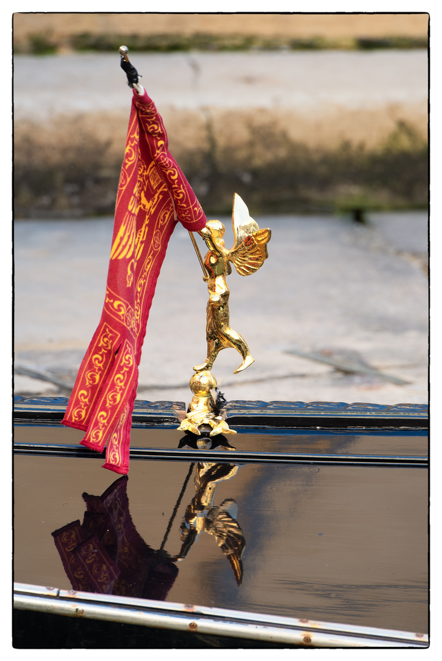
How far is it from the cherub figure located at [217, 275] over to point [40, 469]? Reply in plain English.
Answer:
The estimated distance from point [40, 469] to the cherub figure located at [217, 275] is 28.2 centimetres.
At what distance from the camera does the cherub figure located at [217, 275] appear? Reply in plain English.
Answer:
In this image, the depth of the cherub figure located at [217, 275] is roughly 109.1 centimetres.
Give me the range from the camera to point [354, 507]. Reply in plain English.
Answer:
In camera coordinates, point [354, 507] has a depth of 99.2 centimetres.
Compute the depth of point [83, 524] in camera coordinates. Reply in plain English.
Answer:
Along the camera's viewing axis, point [83, 524] is 96.1 centimetres out.
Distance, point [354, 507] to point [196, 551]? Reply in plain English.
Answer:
The real-world distance between point [354, 507] and point [196, 551] is approximately 17.2 centimetres.
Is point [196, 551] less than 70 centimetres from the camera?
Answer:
no
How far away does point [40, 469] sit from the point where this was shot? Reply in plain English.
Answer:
The image puts point [40, 469] at a depth of 105.9 centimetres.
